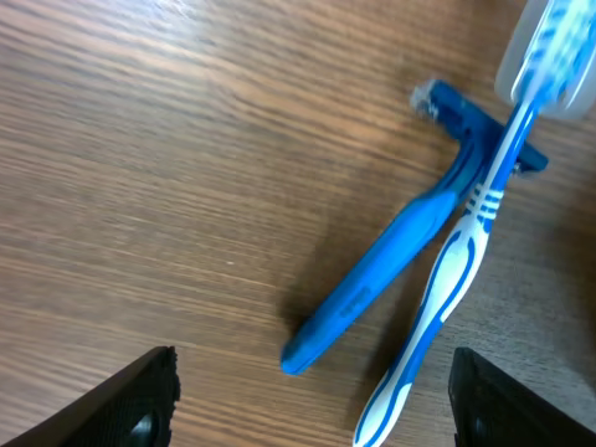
In the gripper's frame, the blue-and-white toothbrush sits relative to its pointing line, up or down, at 0.07 m up.
Along the camera's viewing axis, the blue-and-white toothbrush is 0.09 m out.
The blue-and-white toothbrush lies to the gripper's right.
